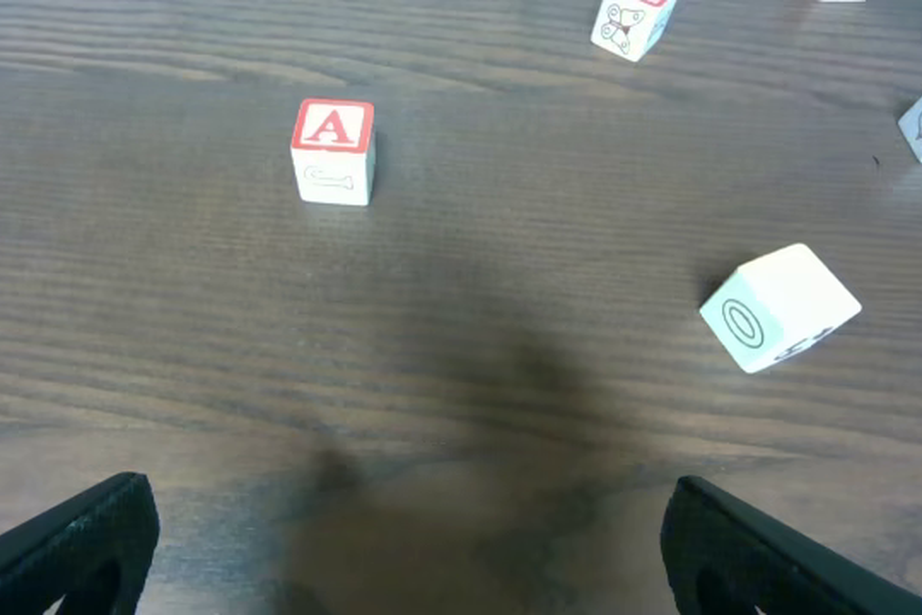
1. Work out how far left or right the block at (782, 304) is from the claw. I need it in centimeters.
12.6 to the right
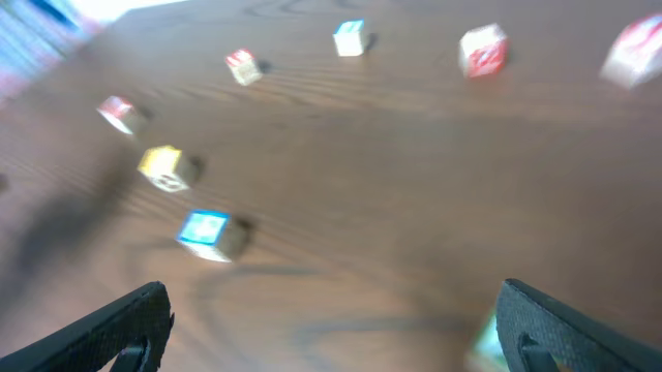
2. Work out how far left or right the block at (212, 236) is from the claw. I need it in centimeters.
8.9 to the left
